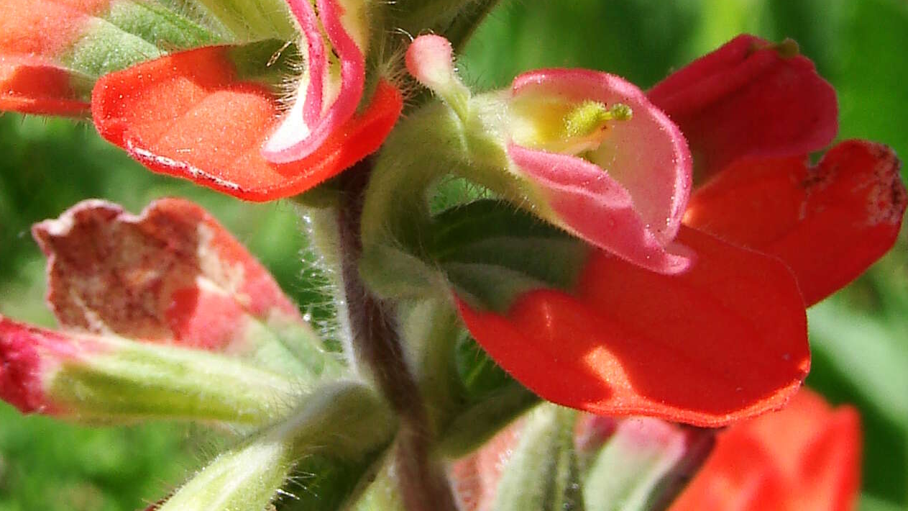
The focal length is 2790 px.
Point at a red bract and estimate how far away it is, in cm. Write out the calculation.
Location: (725, 250)
Edges: (576, 408), (835, 100)
Span in pixels = sqrt((835 - 576)**2 + (408 - 100)**2) = 402 px
Physical span ~ 2.1 cm
Depth = focal length * physical span / span in pixels = 2790 * 2.1 / 402 = 14.6 cm
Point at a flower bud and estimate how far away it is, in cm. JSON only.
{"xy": [104, 376], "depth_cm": 16.3}
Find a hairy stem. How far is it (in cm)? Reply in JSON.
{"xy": [393, 382], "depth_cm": 16.0}
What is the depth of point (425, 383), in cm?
16.2
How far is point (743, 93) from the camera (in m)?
0.160
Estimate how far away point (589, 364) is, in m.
0.143
